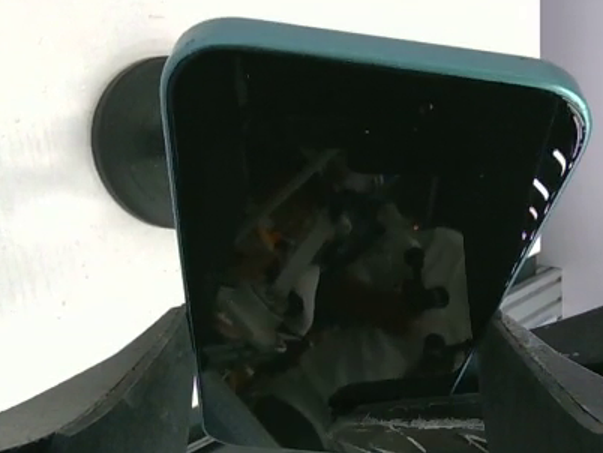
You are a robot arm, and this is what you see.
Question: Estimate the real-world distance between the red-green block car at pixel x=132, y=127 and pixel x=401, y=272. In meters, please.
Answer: I can't tell, because I don't see any red-green block car.

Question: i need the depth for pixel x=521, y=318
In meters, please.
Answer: 0.735m

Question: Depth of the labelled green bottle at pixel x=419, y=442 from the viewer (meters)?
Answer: I can't tell, because I don't see any labelled green bottle.

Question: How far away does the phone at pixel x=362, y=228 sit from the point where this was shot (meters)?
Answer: 0.113m

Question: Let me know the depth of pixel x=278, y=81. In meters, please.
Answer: 0.091m

